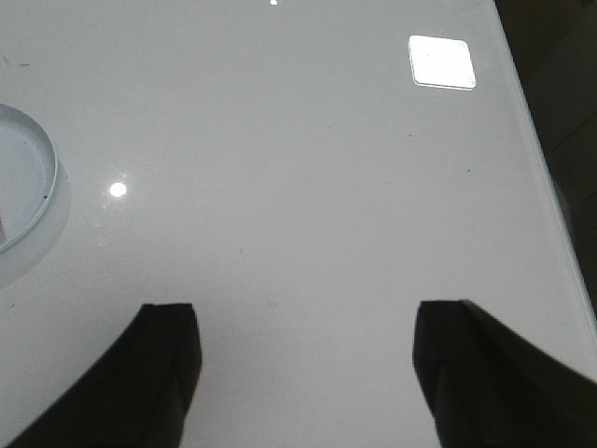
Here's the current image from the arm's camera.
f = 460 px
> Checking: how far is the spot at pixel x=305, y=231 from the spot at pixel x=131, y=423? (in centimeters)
Close to 39.3 centimeters.
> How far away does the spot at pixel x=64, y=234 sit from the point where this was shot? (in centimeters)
It's about 43.0 centimeters away.
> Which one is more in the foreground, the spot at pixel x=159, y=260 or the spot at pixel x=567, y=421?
Looks like the spot at pixel x=567, y=421.
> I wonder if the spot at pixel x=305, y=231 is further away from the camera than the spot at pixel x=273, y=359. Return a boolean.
true
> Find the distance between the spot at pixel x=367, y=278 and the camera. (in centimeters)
Roughly 45.0 centimeters from the viewpoint.
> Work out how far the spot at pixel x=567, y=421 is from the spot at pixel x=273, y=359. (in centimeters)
roughly 35.2 centimeters
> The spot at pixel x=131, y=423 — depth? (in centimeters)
It's 7.5 centimeters away.
